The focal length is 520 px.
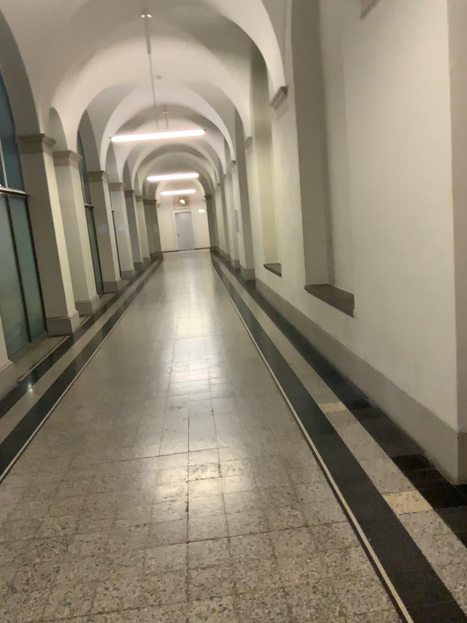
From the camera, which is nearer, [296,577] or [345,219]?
[296,577]

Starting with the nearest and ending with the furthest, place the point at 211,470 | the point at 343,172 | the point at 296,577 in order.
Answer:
the point at 296,577 → the point at 211,470 → the point at 343,172

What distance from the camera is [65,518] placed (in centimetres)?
281

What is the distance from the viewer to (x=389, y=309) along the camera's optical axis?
11.6 feet

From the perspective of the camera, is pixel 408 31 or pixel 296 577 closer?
pixel 296 577

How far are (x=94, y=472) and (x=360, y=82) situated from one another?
3.22 meters

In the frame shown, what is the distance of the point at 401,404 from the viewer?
3.57 metres

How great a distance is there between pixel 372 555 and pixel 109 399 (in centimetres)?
298

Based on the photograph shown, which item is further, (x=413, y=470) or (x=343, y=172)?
(x=343, y=172)

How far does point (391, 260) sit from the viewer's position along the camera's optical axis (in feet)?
11.2

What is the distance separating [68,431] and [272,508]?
79.4 inches

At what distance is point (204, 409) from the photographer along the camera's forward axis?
4.27m

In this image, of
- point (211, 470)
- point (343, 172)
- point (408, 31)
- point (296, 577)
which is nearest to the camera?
point (296, 577)

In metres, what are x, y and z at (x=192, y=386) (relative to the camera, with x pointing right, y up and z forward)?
(-0.38, -0.77, 4.82)

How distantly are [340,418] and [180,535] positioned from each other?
1651mm

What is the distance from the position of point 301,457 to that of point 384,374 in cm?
98

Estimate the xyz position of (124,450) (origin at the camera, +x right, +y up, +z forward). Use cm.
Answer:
(-76, -102, 362)

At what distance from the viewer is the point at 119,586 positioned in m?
2.24

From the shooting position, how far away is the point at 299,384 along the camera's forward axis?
4691mm

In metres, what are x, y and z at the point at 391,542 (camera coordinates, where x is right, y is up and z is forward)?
(0.73, -1.09, 2.36)

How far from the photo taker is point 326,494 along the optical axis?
111 inches

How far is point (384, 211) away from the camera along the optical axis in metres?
3.45

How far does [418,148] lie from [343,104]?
150cm
